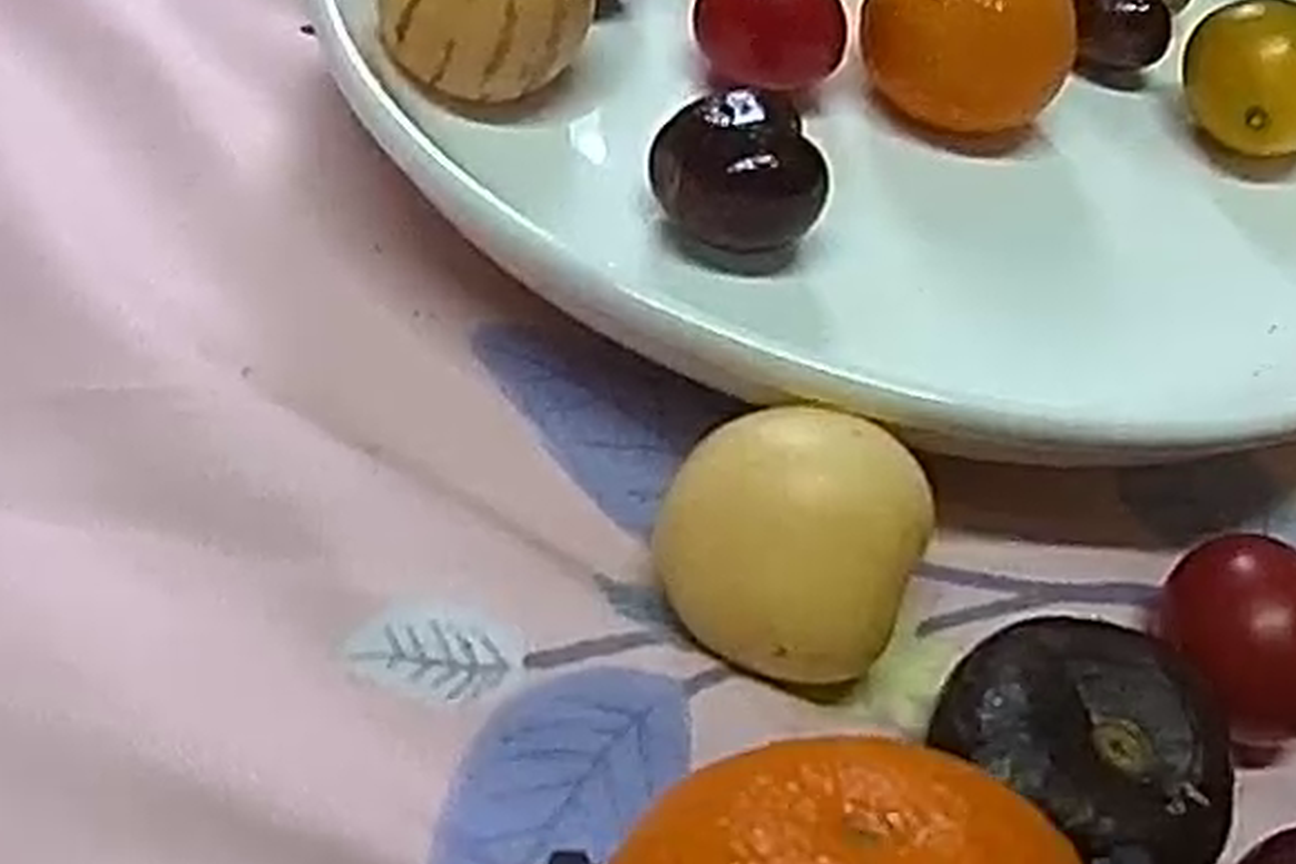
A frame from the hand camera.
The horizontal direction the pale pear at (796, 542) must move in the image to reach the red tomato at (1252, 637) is right.
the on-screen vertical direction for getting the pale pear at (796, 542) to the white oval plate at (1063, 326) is up
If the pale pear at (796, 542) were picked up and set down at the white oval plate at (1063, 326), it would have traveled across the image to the right.
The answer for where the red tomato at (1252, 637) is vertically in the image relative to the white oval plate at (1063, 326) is down.
